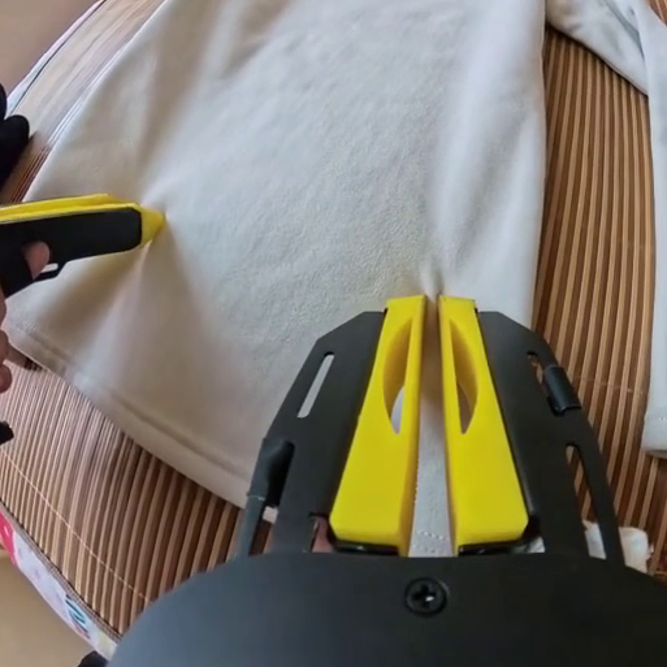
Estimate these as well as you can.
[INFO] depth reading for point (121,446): 193mm
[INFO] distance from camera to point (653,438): 122mm
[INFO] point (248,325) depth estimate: 177mm
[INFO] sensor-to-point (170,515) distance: 174mm
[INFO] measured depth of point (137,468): 186mm
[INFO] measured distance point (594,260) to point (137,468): 275mm
